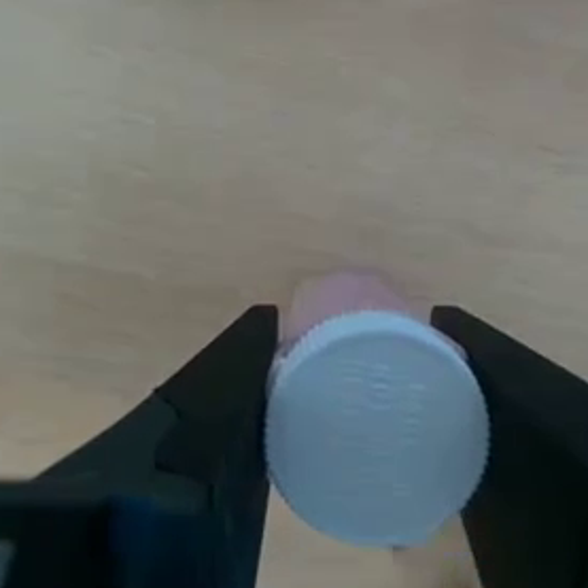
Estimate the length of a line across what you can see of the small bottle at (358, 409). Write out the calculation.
Real span ≈ 2.5 cm
Endpoints: (268, 403), (489, 419)
Span in the image = √((489 - 268)² + (419 - 403)²) = 222 px
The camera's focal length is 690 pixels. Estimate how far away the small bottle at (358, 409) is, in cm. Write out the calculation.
Distance from the camera = focal length · real span / span in the image = 690 · 2.5 / 222 = 7.8 cm
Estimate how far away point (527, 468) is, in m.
0.072
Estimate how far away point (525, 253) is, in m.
0.144
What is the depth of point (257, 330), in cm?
9.4
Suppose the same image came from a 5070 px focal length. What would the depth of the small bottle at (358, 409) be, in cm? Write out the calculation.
Distance from the camera = focal length · real span / span in the image = 5070 · 2.5 / 222 = 57.1 cm
